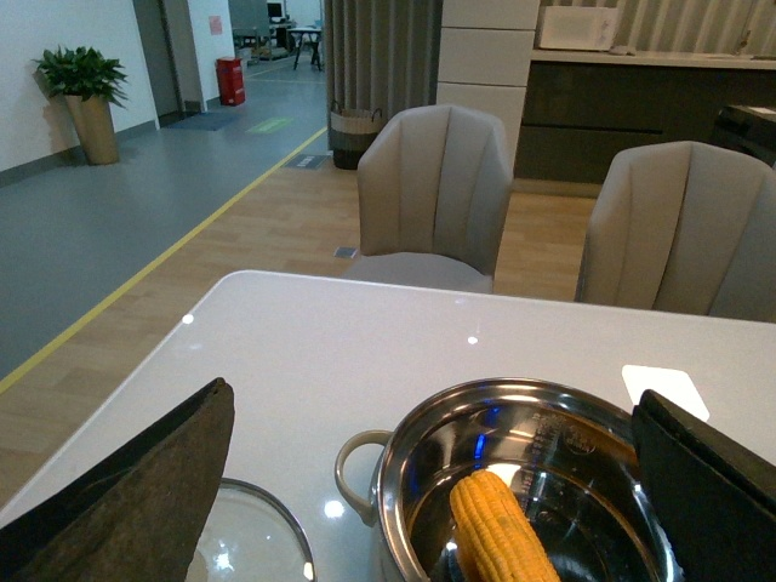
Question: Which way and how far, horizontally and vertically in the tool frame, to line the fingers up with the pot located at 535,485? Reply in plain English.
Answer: You'd move 12.0 centimeters to the right and 28.0 centimeters down.

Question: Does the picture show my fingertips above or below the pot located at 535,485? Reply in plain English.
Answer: In the picture, the fingertips are above the pot located at 535,485.

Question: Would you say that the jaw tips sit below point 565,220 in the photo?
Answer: Yes.

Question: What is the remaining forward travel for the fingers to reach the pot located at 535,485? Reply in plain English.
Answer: 20.4 centimeters.

